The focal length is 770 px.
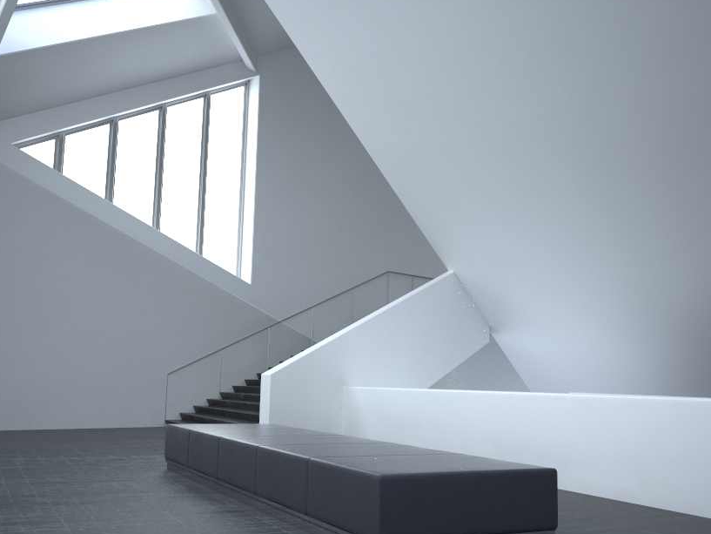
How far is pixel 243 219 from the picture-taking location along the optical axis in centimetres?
2133

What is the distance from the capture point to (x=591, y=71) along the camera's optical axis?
8769mm

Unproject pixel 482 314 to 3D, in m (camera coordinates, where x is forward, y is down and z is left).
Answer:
(18.30, 1.14, -3.02)

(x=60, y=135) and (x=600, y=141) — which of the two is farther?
(x=60, y=135)

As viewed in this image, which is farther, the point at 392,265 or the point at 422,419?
the point at 392,265

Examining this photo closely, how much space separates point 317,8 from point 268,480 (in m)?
8.29

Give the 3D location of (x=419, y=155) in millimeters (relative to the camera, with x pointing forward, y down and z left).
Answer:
(13903, -2001, -1159)

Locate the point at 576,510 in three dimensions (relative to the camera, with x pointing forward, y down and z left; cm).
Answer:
(731, 232, -211)

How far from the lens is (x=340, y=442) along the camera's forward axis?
7609 mm

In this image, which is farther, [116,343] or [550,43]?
[116,343]

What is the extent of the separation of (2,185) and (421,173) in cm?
902

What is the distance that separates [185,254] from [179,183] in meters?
2.05

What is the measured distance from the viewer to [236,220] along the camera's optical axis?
69.9 feet

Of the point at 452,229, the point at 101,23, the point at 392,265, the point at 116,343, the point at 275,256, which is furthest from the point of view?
the point at 392,265

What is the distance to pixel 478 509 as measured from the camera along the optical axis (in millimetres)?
5258

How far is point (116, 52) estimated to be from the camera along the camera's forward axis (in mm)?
17305

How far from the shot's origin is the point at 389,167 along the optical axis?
50.5 ft

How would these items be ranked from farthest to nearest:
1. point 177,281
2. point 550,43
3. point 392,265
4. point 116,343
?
point 392,265
point 177,281
point 116,343
point 550,43

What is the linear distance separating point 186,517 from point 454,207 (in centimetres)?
935

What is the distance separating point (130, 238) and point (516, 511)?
14800 mm

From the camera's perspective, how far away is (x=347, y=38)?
1245 cm

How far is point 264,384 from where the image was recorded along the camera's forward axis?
12764 millimetres

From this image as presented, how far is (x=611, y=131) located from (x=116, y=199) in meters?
13.1
